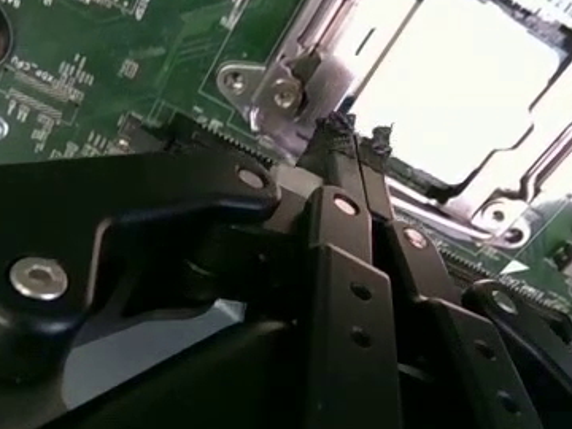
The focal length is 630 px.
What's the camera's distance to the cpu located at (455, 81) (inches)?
I'd estimate 6.1 inches.

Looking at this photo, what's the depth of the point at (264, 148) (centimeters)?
The depth is 17.5 centimeters.

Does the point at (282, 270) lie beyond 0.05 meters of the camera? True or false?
true

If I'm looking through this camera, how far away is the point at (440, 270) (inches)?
4.7 inches.

